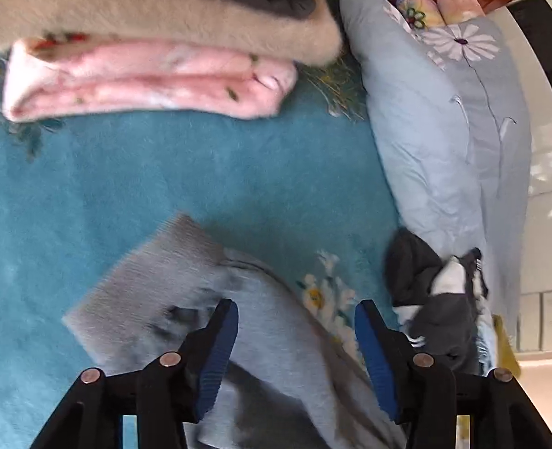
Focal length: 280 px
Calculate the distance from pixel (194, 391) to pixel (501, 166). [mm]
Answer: Roughly 860 mm.
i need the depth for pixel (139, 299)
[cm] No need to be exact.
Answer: Close to 16 cm.
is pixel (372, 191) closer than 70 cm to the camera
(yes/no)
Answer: Yes
